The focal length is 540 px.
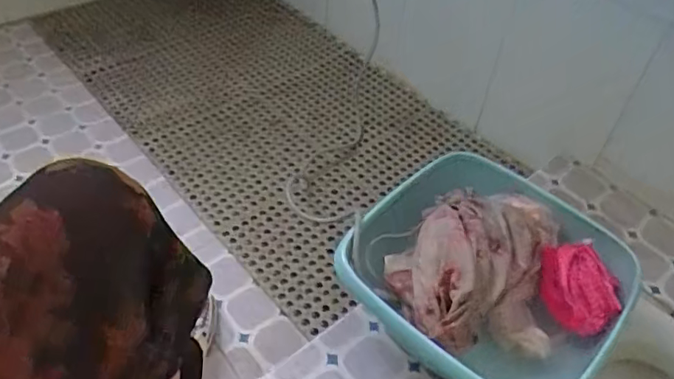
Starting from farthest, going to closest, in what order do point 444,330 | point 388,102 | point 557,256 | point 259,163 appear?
point 388,102, point 259,163, point 557,256, point 444,330

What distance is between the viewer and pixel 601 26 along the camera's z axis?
98.6cm

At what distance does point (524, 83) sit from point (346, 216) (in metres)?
0.427

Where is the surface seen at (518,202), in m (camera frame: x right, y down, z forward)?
(0.250, 0.018, 0.754)

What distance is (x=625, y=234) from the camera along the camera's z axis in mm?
911

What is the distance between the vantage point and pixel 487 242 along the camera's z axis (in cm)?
67.8

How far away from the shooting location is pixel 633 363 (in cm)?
77.4

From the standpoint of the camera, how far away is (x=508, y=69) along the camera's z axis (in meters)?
1.025

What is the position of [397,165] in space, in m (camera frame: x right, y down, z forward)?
(0.125, -0.049, 1.116)

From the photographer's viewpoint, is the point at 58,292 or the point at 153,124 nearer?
the point at 58,292

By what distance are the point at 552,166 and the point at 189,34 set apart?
0.968 meters

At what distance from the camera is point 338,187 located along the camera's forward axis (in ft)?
3.454

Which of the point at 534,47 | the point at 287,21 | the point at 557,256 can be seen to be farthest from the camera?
the point at 287,21

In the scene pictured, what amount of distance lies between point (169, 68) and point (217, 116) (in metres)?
0.147

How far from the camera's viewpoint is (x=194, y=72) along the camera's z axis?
4.011ft

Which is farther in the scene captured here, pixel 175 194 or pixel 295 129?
pixel 295 129

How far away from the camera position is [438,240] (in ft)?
2.185

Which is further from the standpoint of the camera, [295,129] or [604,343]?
[295,129]

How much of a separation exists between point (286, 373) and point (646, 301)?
52.4cm

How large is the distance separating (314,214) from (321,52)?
1.654ft

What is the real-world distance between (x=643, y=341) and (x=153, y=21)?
1383 mm

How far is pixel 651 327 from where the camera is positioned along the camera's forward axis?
774 millimetres

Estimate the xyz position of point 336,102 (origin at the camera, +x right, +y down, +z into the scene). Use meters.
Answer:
(-0.001, -0.194, 1.223)
